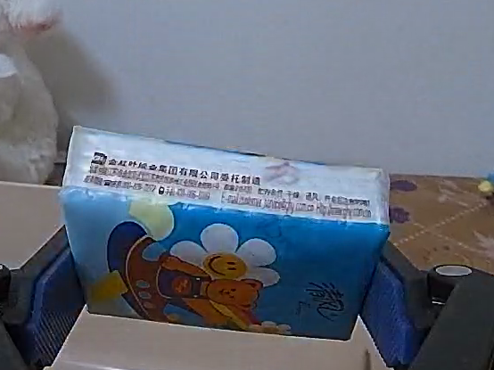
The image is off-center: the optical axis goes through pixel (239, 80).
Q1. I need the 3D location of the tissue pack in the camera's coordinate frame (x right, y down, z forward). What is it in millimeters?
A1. [-6, 24, 109]

